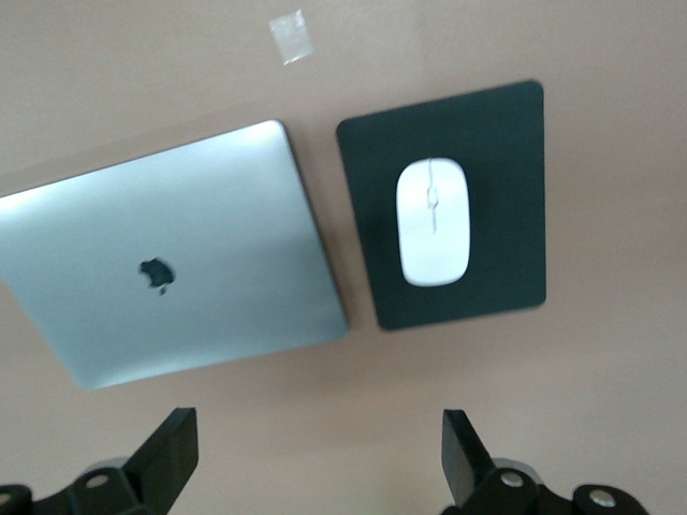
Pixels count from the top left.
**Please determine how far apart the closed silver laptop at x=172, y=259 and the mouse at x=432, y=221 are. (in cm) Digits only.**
23.1

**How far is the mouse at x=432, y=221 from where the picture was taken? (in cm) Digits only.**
34.9

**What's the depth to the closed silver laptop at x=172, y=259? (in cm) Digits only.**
37.2

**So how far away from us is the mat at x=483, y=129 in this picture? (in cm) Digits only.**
33.0

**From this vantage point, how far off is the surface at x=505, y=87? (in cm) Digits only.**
31.7

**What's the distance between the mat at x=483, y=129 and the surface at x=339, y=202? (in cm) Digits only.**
13.1

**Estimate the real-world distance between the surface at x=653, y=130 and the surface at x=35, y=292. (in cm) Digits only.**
56.0

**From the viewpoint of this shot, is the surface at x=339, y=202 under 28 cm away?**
no

